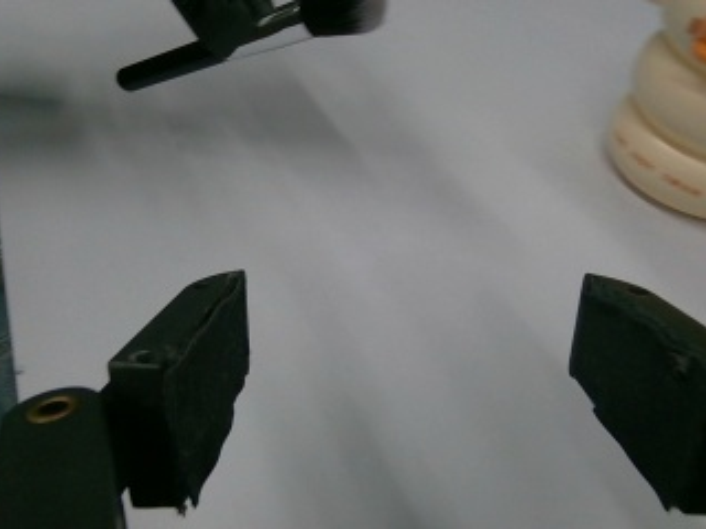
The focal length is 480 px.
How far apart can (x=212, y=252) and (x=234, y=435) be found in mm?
92

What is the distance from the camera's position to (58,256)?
9.10 inches

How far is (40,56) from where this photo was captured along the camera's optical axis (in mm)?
360

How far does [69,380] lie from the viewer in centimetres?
18.9

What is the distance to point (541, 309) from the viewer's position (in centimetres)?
20.0

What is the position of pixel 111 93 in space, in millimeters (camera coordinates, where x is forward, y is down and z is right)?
(325, -115, -163)

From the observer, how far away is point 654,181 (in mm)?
227

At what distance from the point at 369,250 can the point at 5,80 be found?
0.299m

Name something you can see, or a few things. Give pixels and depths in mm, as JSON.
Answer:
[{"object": "held brush", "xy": [228, 42], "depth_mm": 196}]

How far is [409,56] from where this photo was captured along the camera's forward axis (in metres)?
0.347

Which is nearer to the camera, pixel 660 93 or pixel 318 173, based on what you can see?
pixel 660 93

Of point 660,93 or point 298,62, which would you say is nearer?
point 660,93

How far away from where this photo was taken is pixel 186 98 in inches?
12.54

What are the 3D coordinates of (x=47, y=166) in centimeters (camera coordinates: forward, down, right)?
(27.6, -5.6, -17.4)

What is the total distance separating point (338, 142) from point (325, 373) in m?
0.149

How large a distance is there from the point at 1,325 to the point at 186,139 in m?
0.192

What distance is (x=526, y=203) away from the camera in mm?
243

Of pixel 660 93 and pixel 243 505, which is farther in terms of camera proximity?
pixel 660 93
